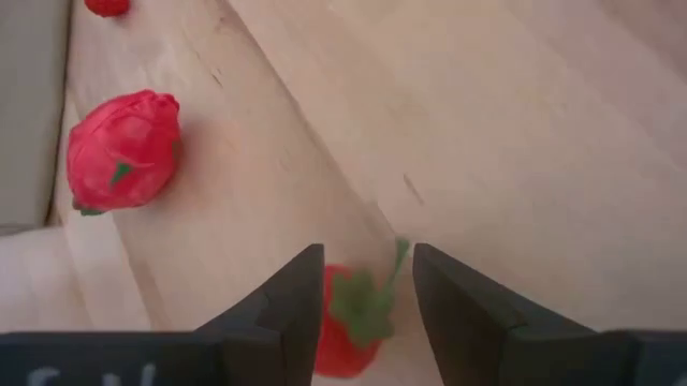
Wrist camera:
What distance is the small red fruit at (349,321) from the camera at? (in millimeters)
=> 134
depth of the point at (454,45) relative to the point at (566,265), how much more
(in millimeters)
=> 26
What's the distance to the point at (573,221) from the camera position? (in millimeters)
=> 117
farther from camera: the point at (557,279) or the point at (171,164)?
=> point at (171,164)
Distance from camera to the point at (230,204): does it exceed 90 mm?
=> Yes
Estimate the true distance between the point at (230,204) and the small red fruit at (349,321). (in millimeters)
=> 87
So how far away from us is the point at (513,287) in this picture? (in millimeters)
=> 122
